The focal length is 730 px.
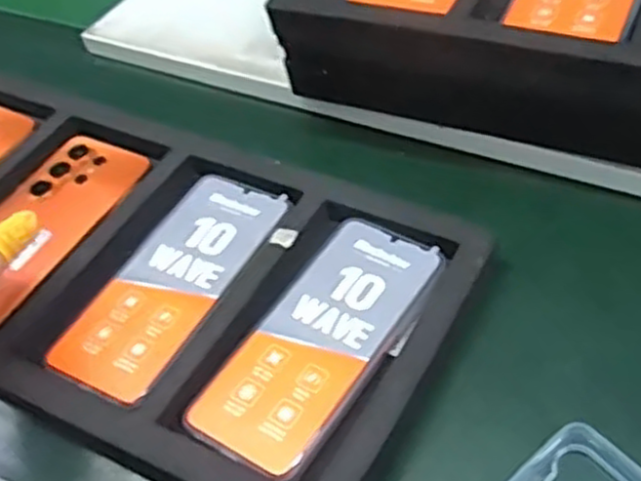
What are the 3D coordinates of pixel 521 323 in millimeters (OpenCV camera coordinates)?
(125, 52, 437)

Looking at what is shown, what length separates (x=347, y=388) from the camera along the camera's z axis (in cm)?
41.3

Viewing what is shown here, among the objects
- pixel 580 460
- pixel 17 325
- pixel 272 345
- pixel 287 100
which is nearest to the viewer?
pixel 580 460

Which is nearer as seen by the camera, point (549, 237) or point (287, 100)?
point (549, 237)

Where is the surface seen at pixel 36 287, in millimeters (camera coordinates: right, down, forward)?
(-181, 33, 515)

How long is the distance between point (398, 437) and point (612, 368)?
0.138 m

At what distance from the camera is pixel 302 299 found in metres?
0.459

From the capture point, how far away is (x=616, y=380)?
0.408 metres

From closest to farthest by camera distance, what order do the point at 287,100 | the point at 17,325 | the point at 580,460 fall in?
the point at 580,460, the point at 17,325, the point at 287,100

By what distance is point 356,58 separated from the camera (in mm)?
509

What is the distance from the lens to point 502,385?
412mm

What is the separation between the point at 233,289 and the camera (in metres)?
0.474

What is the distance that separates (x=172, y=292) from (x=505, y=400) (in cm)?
22.3

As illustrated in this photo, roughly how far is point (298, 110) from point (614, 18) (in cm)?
25.7

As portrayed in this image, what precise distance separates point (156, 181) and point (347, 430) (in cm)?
25.1

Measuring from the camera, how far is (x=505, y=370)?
41.8cm

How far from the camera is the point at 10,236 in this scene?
471mm

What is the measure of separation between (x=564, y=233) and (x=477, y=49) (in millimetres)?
134

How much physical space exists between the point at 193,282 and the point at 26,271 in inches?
4.74

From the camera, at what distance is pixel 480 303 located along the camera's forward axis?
1.464 feet

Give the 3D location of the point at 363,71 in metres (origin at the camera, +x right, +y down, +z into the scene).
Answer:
(0.033, -0.117, 0.522)

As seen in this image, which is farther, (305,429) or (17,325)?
(17,325)
